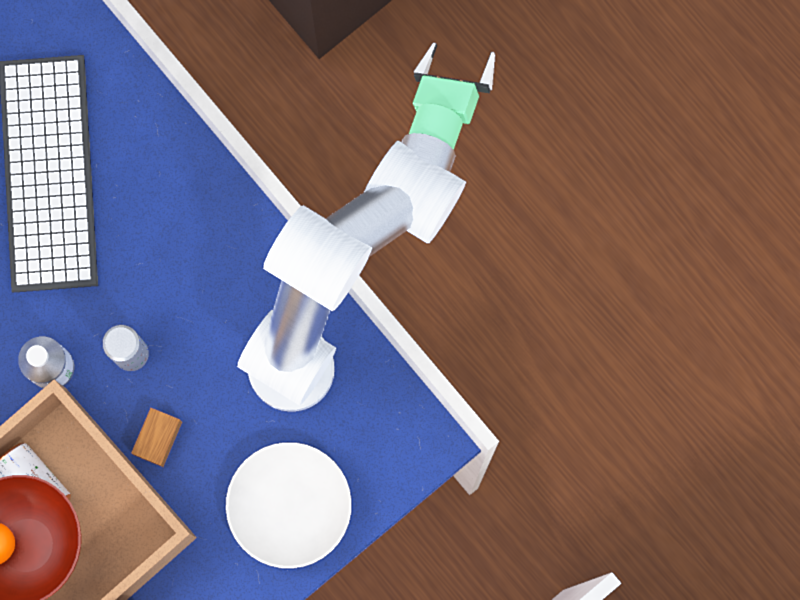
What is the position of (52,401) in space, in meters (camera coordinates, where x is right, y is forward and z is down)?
(-0.513, 3.476, 0.150)

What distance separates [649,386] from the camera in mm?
4481

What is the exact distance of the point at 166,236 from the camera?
3579mm

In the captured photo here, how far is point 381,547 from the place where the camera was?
4.44 meters

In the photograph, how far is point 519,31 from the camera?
15.034 ft

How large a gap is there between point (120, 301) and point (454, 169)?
114.0cm

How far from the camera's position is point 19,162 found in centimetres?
358.2

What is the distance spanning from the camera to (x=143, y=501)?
351.8 centimetres

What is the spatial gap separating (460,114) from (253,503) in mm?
704

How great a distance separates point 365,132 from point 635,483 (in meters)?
0.85

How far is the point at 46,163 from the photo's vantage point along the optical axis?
11.752 feet

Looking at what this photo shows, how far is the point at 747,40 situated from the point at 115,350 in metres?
1.69

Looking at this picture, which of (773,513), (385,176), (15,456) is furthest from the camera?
(773,513)

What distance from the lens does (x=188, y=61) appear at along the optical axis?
457.6 centimetres

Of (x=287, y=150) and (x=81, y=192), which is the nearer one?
(x=81, y=192)

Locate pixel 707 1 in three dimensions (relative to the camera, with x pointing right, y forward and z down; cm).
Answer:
(59.9, 459.0, -58.1)

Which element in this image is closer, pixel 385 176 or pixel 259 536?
pixel 385 176

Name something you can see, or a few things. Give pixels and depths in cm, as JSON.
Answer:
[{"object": "block", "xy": [156, 437], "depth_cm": 349.8}, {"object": "bottle", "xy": [45, 362], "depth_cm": 341.0}]
